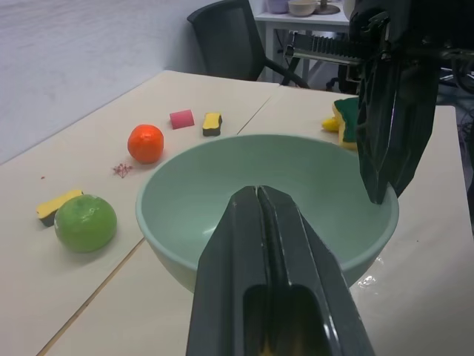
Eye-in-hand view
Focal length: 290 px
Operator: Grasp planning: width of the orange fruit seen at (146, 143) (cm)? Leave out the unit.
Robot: 6.0
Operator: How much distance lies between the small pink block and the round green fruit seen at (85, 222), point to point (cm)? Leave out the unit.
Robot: 35.2
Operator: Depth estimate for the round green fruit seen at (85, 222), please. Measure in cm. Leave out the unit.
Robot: 33.6
